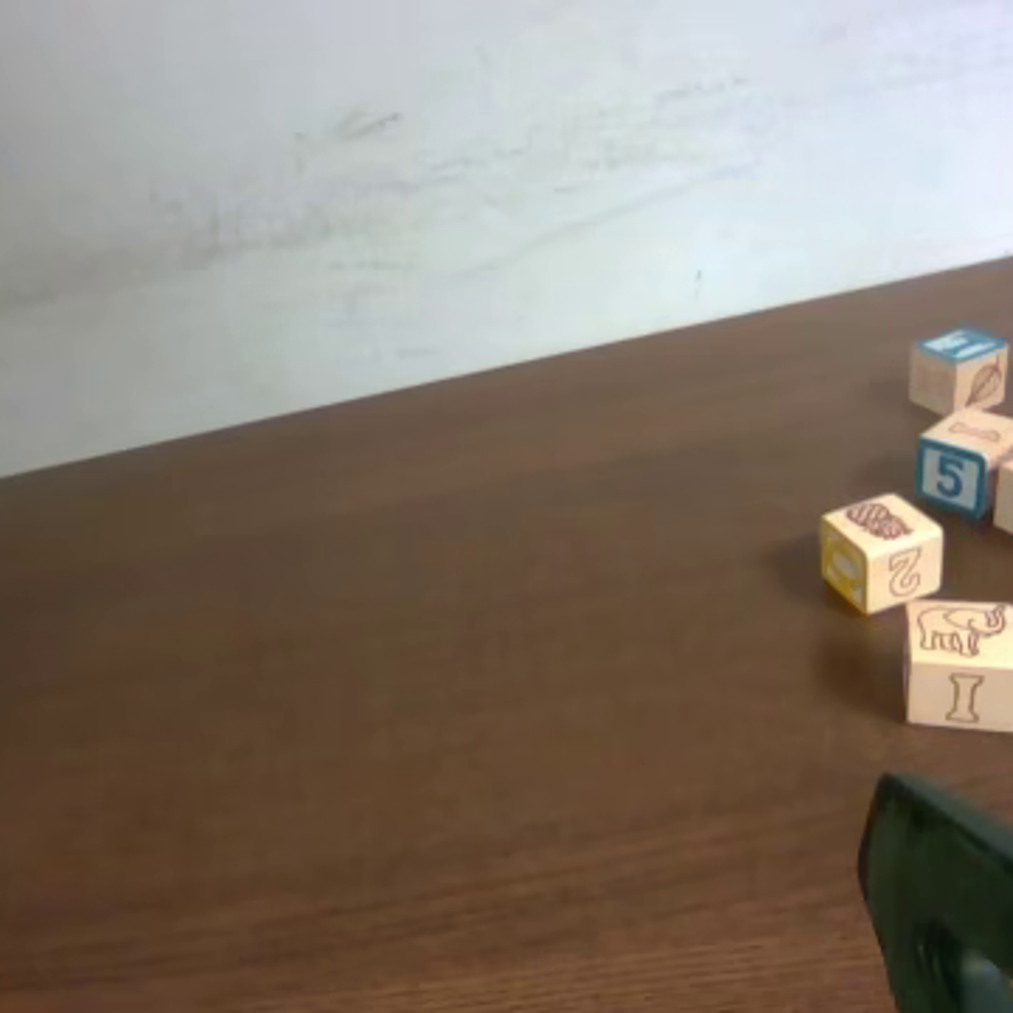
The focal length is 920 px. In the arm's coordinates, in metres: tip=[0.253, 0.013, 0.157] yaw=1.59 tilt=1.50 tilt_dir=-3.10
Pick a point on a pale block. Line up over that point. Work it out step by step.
Pale block: at (879, 536)
Going straight down, the gripper lands: below the picture
Error right in the picture ≈ 0.140 m
Error up in the picture ≈ 0.216 m
Picture right, in the arm's axes = (cos(yaw), sin(yaw)) = (cos(1.59), sin(1.59)) = (-0.019, 1.000)
Picture up, in the arm's axes = (-sin(yaw), cos(yaw)) = (-1.000, -0.019)
Move = error right * picture right + error up * picture up = 0.140 * (-0.019, 1.000) + 0.216 * (-1.000, -0.019) = (-0.219, 0.136) m
New position = tip + move = (0.253, 0.013) + (-0.219, 0.136) = (0.034, 0.149) m
Distance to move = sqrt((-0.219)^2 + 0.136^2) = 0.258 m
Already lined up (within 0.02 m)? 0.258 >= 0.02, so no
